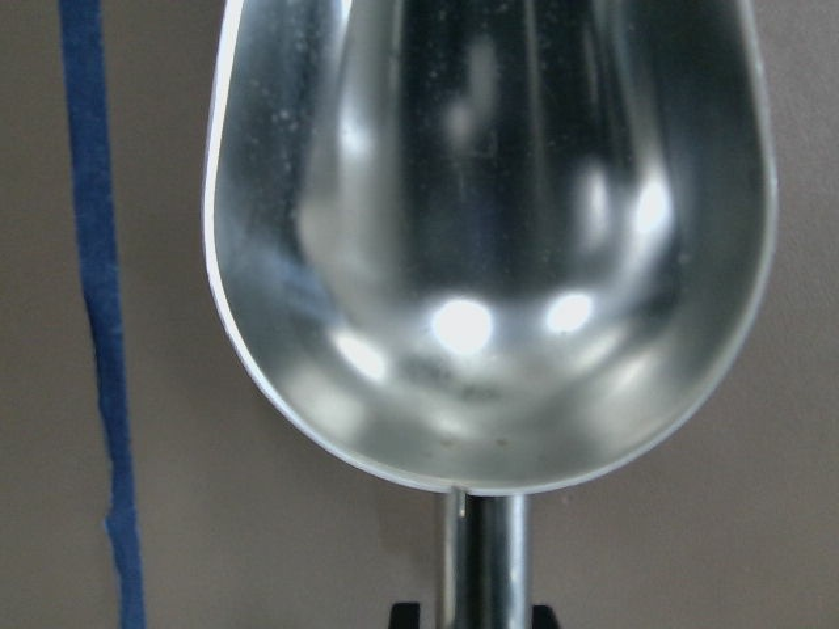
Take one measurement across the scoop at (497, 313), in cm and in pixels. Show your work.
True span: about 11.9 cm
Endpoints: (220, 313), (754, 313)
Span in the image = 754 - 220 = 534 px
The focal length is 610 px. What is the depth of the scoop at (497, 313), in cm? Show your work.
Depth = focal length * true span / span in the image = 610 * 11.9 / 534 = 13.6 cm
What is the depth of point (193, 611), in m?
0.175
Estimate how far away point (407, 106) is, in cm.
13.2
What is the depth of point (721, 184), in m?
0.136
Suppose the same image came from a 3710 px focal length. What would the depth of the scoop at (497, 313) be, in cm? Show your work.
Depth = focal length * true span / span in the image = 3710 * 11.9 / 534 = 82.7 cm
